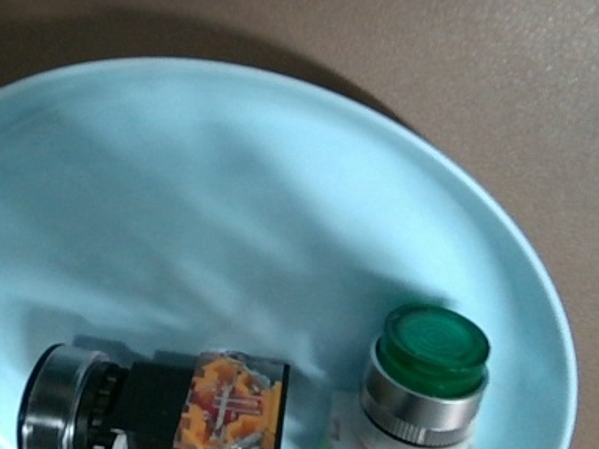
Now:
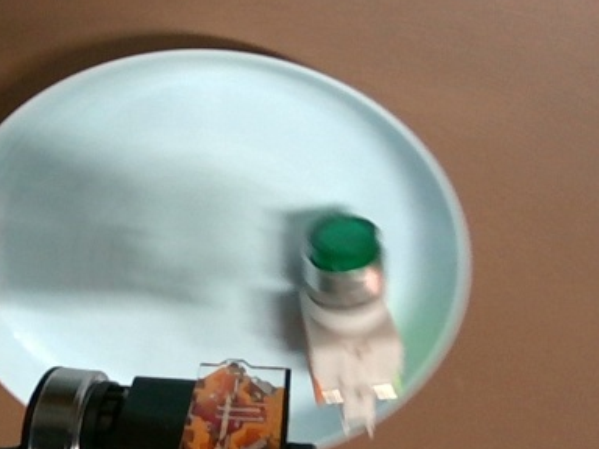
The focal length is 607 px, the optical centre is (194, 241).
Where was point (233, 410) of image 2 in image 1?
moved
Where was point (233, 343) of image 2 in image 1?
hidden
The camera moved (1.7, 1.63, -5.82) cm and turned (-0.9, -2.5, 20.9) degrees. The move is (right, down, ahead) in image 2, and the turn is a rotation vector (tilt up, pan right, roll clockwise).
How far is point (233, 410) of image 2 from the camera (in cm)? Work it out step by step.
In image 1: it moved, so can't triangulate
Depth: about 14.5 cm
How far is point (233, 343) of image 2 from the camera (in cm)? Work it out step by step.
In image 1: hidden, so can't triangulate
Depth: about 24.5 cm
